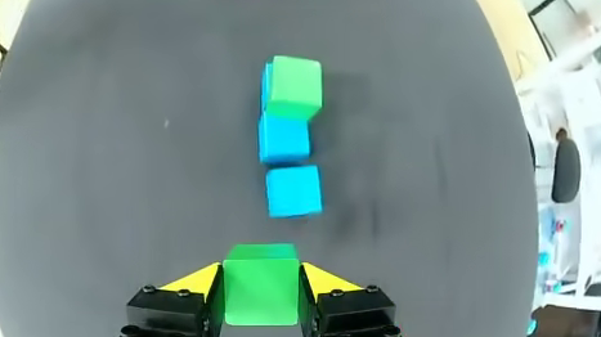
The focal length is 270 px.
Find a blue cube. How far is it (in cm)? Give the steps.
Pixel: (292, 187)
Opposite edges: (291, 168), (296, 215)
Span in the image = √((296 - 291)² + (215 - 168)²) = 47 px
Physical span ≈ 3.0 cm
Depth = focal length · physical span / span in the image = 270 · 3.0 / 47 = 17.2 cm
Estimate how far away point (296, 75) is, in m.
0.152
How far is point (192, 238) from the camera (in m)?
0.186
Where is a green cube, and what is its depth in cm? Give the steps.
Pixel: (295, 77)
Opposite edges: (267, 84), (322, 91)
Span in the image = √((322 - 267)² + (91 - 84)²) = 55 px
Physical span ≈ 3.2 cm
Depth = focal length · physical span / span in the image = 270 · 3.2 / 55 = 15.7 cm
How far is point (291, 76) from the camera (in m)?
0.152
